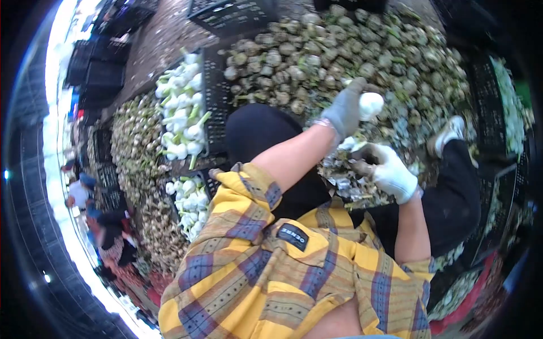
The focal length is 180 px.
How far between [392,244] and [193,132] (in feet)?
2.166

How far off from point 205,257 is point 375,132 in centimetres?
63.9

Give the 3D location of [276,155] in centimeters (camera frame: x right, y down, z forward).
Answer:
(0.5, -1.9, 27.4)

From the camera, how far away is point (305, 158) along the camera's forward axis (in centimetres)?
28.3

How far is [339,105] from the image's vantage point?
26.8 cm

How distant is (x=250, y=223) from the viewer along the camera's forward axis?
0.220 m

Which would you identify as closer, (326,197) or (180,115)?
(326,197)

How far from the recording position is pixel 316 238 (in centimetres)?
23.6

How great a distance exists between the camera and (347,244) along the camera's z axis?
0.808 ft

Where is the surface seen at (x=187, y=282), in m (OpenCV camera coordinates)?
(-0.084, 0.112, 0.127)

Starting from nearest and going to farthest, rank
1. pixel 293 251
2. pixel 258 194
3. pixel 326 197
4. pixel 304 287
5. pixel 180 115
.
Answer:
pixel 304 287 < pixel 293 251 < pixel 258 194 < pixel 326 197 < pixel 180 115

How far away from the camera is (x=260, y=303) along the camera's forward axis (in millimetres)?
138

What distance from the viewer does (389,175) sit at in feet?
0.789

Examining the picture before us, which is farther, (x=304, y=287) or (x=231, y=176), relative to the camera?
(x=231, y=176)

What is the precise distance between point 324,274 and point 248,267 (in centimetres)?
10.1

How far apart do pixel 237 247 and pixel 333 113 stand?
0.814 feet

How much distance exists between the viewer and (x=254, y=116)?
0.308 m

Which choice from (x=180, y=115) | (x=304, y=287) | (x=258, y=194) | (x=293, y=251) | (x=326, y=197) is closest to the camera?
(x=304, y=287)

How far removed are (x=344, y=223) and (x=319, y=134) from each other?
0.198 m

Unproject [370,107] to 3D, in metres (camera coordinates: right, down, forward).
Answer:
(0.167, -0.102, 0.251)

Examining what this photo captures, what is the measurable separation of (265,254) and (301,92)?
1.903ft

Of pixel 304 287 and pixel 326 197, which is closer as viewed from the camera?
pixel 304 287

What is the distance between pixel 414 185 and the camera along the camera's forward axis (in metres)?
0.227
